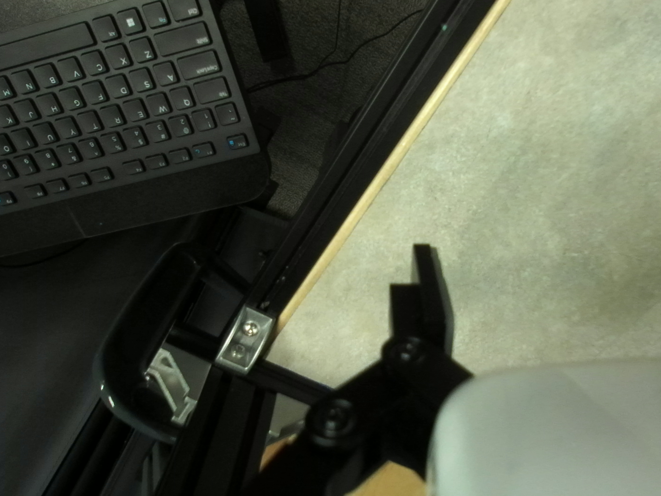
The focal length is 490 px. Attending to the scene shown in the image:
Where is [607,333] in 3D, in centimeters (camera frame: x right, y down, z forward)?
(16.1, 5.0, 27.4)

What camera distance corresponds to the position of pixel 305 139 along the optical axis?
3.767ft

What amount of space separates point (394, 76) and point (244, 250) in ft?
3.07

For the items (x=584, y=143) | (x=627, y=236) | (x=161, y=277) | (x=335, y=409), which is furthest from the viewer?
(x=161, y=277)

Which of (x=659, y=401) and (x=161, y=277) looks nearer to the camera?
(x=659, y=401)

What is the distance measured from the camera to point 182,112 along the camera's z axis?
385 millimetres

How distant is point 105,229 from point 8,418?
305 mm

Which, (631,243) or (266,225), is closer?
(631,243)

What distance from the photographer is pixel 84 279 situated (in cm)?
80.1

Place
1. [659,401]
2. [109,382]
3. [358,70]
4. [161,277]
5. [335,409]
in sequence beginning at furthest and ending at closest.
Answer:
[358,70], [161,277], [109,382], [335,409], [659,401]

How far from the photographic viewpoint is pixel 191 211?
443 mm

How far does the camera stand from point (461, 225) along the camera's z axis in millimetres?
244

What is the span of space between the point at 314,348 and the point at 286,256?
6.1 centimetres

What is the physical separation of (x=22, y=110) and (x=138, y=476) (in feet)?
1.37

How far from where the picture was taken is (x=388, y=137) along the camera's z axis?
228 mm

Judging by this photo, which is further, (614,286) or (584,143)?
(614,286)

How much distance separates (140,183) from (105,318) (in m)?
0.40

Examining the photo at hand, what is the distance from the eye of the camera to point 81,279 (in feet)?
2.62

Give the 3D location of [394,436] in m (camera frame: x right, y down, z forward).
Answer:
(0.014, 0.040, 0.103)

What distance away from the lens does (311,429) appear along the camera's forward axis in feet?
0.31

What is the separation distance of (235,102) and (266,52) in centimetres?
70.2

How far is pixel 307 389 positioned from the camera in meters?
0.29

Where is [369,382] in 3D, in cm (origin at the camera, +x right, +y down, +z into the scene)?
(0.9, 2.9, 10.5)
